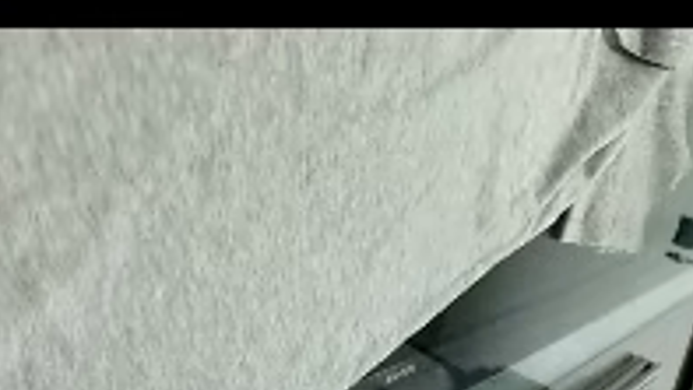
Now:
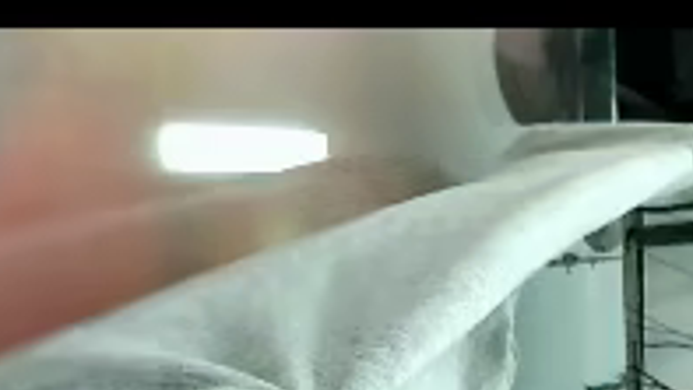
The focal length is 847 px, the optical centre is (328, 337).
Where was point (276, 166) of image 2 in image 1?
out of view
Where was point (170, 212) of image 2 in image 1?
out of view
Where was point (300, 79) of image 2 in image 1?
out of view
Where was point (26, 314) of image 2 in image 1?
out of view
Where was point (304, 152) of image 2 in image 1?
out of view
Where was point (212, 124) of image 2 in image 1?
out of view
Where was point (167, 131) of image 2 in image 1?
out of view
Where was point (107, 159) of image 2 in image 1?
out of view
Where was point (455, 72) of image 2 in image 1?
out of view
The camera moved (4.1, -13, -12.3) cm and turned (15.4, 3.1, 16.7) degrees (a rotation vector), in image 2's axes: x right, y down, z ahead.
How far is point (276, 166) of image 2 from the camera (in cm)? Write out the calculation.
Same point in image 1: out of view, so can't triangulate
Estimated depth ≈ 45.9 cm
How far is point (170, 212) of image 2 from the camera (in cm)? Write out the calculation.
Same point in image 1: out of view, so can't triangulate
Estimated depth ≈ 39.1 cm
